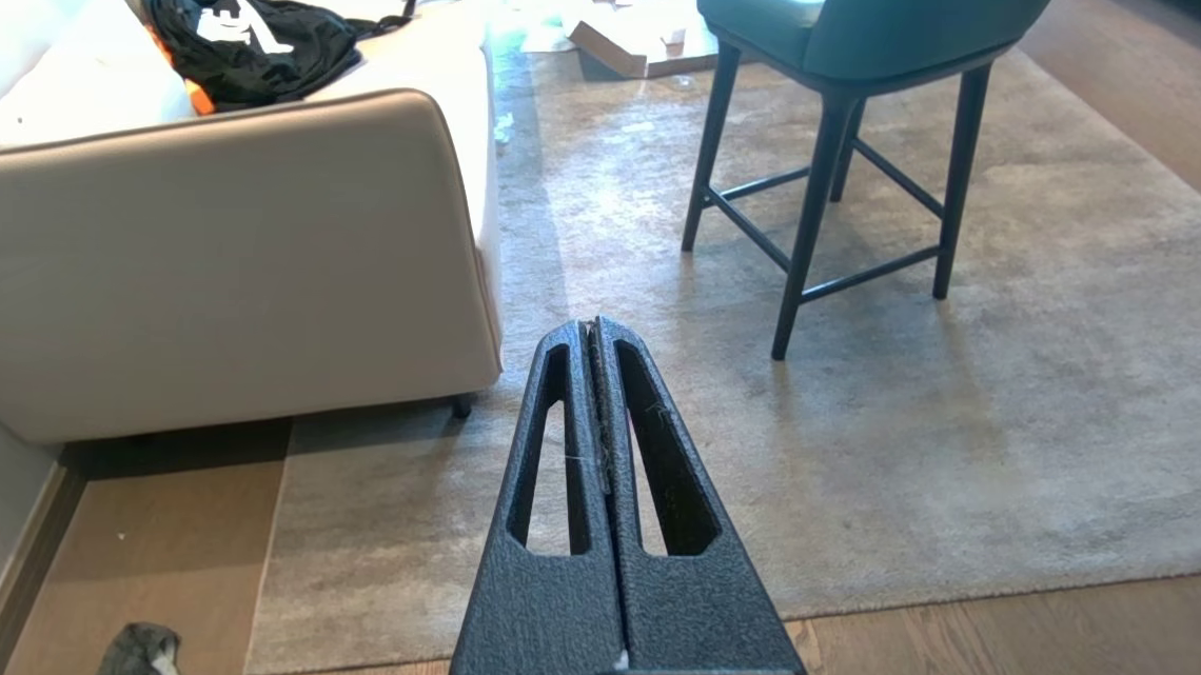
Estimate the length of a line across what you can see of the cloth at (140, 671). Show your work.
Actual size ≈ 12.9 cm
Edges: (97, 670), (181, 673)
Size in the image = √((181 − 97)² + (673 − 670)²) = 84 px
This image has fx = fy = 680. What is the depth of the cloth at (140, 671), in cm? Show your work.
Depth = focal length × actual size ÷ size in the image = 680 × 12.9 ÷ 84 = 104.4 cm
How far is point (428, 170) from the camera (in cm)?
83.1
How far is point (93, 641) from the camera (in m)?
1.09
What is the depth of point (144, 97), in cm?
110.5
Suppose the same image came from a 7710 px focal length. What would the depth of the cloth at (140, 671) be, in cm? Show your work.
Depth = focal length × actual size ÷ size in the image = 7710 × 12.9 ÷ 84 = 1184.0 cm
